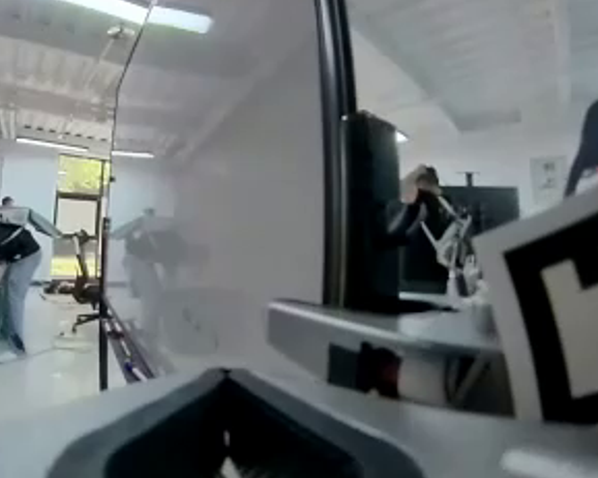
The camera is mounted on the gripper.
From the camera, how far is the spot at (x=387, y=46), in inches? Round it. about 92 in
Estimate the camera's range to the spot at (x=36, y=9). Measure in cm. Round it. about 138 cm
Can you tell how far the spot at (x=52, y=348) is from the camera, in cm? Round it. about 188 cm
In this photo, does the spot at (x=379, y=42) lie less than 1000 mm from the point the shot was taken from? no
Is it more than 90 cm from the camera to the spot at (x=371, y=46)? yes
